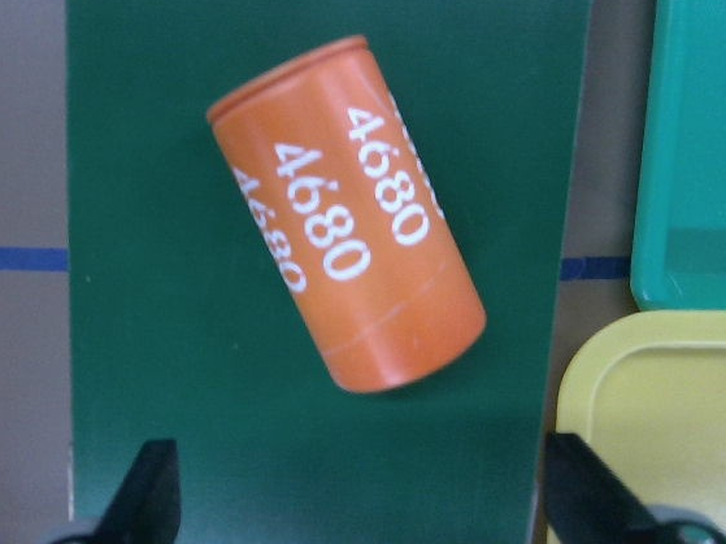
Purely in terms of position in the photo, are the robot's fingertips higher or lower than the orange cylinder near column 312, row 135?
lower
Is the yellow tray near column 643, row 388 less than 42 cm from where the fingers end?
yes
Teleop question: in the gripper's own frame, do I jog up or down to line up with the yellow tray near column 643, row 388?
down
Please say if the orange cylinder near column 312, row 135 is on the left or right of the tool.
left
